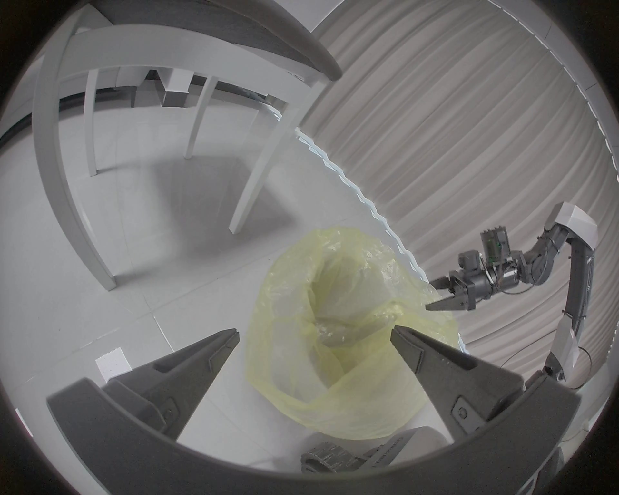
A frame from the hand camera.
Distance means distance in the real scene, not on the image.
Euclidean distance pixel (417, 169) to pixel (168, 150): 1.51 metres
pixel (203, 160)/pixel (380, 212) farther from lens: Pixel (380, 212)
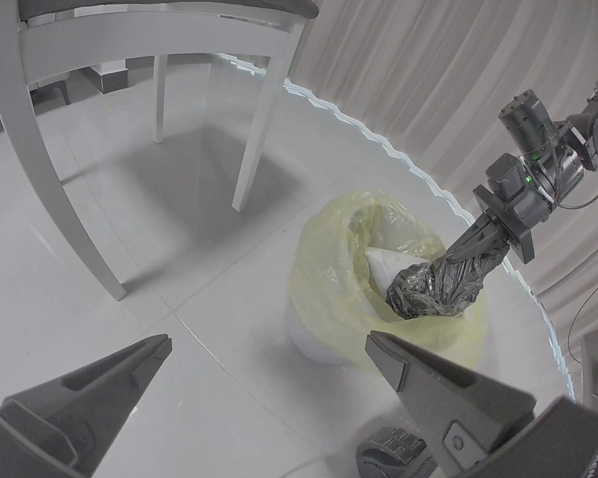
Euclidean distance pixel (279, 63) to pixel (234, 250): 0.36 metres
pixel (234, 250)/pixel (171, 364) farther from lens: Pixel (234, 250)
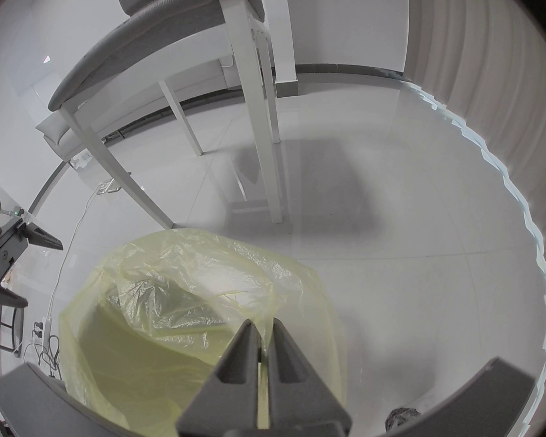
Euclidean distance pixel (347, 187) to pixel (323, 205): 0.10 metres
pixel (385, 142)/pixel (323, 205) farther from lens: Pixel (385, 142)
